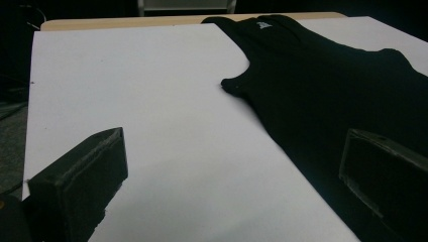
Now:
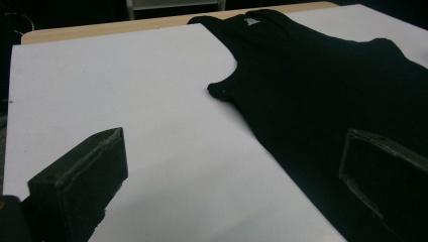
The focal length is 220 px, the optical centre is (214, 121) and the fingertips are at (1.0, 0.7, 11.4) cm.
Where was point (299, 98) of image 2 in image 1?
[308, 98]
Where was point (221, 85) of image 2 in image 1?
[234, 81]
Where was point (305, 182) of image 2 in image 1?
[314, 176]
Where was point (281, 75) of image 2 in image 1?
[291, 76]
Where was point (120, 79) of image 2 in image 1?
[137, 69]
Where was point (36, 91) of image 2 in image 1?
[56, 74]
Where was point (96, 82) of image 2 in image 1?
[114, 70]
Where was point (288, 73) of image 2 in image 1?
[298, 74]
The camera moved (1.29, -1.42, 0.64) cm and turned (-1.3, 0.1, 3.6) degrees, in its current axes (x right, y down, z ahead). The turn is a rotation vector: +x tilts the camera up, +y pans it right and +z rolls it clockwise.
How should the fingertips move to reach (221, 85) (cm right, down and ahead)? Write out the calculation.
Same point in image 1: (234, 81)
Lens distortion: small
Without the rotation = (234, 81) rotated by (1.3, -0.1, -3.6) degrees = (231, 75)
Parallax in x = 231 - 221 = 10 px
Pixels from centre = 231 - 214 = 17 px
Depth = (focal length × move right - pixels from centre × move ahead) / parallax = (220 × 1.29 - 17 × 0.64) / 10 = (283.8 - 10.88) / 10 = 272.92 / 10 = 27.3 cm
Right of the camera = (x - centre x) × depth / focal length = (221 - 214) × 27.3 / 220 = 0.9 cm
Down from the camera = (y - centre y) × depth / focal length = (85 - 121) × 27.3 / 220 = -4.5 cm
From the fingertips = (right, down, depth) - fingertips = (0.9, -4.5, 27.3) - (1.0, 0.7, 11.4) = (-0.1, -5.2, 15.9) cm
Between the fingers? no
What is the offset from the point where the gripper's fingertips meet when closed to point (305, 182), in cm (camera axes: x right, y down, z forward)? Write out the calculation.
Same point in image 1: (314, 176)
Lens distortion: small
Without the rotation = (314, 176) rotated by (1.3, -0.1, -3.6) degrees = (316, 164)
Parallax in y = 164 - 182 = -18 px
Pixels from centre = 164 - 121 = 43 px
Depth = (focal length × move down - pixels from centre × move ahead) / parallax = (220 × (-1.42) - 43 × 0.64) / (-18) = (-312.4 - 27.52) / (-18) = -339.92 / (-18) = 18.9 cm
Right of the camera = (x - centre x) × depth / focal length = (305 - 214) × 18.9 / 220 = 7.8 cm
Down from the camera = (y - centre y) × depth / focal length = (182 - 121) × 18.9 / 220 = 5.2 cm
From the fingertips = (right, down, depth) - fingertips = (7.8, 5.2, 18.9) - (1.0, 0.7, 11.4) = (6.8, 4.5, 7.5) cm
Between the fingers? no
